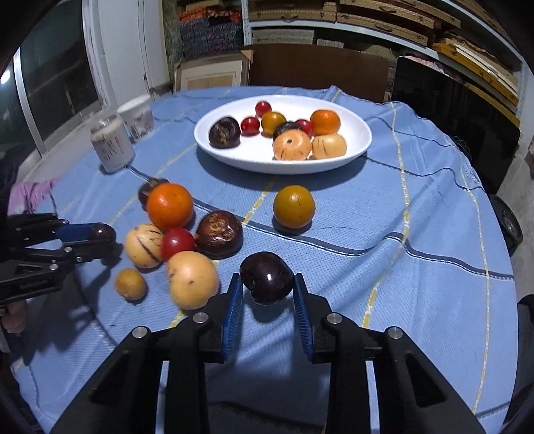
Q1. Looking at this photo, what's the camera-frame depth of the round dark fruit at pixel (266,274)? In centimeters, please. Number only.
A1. 10.9

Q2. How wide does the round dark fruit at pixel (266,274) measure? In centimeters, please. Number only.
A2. 2.5

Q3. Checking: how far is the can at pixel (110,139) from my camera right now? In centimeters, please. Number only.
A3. 22.8

